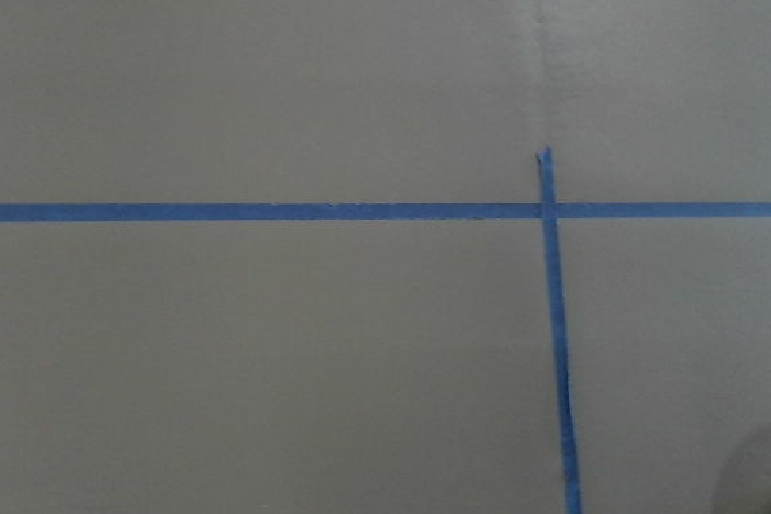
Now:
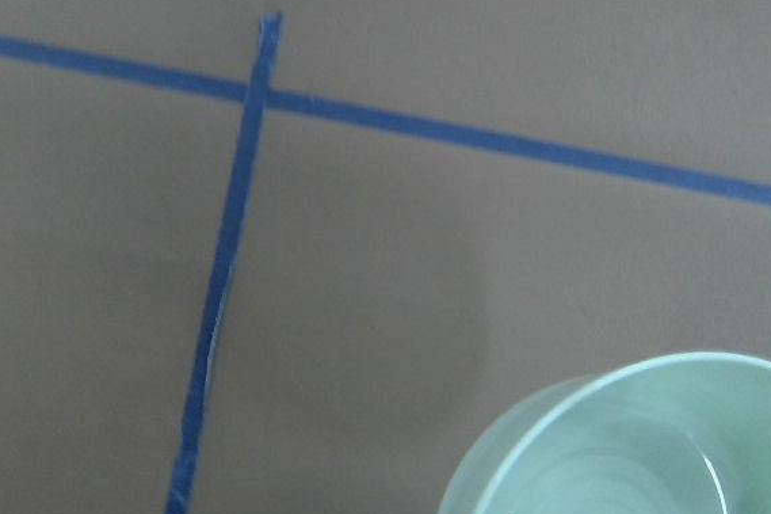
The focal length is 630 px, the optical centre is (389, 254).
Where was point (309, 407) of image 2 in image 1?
[643, 430]
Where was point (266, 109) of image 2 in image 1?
[558, 219]
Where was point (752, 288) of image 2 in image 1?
out of view
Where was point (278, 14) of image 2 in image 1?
[547, 148]
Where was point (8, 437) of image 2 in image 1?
[446, 504]
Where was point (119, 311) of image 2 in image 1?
[499, 390]
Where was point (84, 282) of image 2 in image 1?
[469, 374]
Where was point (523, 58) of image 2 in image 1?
[713, 150]
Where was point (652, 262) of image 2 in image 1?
out of view
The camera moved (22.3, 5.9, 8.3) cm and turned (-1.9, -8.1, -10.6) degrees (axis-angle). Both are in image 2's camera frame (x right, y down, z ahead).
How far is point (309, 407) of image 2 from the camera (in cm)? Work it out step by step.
Same point in image 1: (643, 430)
Lens distortion: small
With the camera's turn undone = (643, 430) rotated by (1.9, 8.1, 10.6) degrees = (712, 473)
Parallax in x = 712 - 309 = 403 px
Pixels from centre = 712 - 389 = 323 px
Depth = (focal length * move right - pixels from centre * move ahead) / parallax = (630 * 22.3 - 323 * 8.3) / 403 = (14049 - 2680.9) / 403 = 11368.1 / 403 = 28.2 cm
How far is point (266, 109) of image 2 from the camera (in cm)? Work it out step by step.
Same point in image 1: (558, 219)
Lens distortion: small
With the camera's turn undone = (558, 219) rotated by (1.9, 8.1, 10.6) degrees = (664, 238)
Parallax in x = 664 - 266 = 398 px
Pixels from centre = 664 - 389 = 275 px
Depth = (focal length * move right - pixels from centre * move ahead) / parallax = (630 * 22.3 - 275 * 8.3) / 398 = (14049 - 2282.5) / 398 = 11766.5 / 398 = 29.6 cm
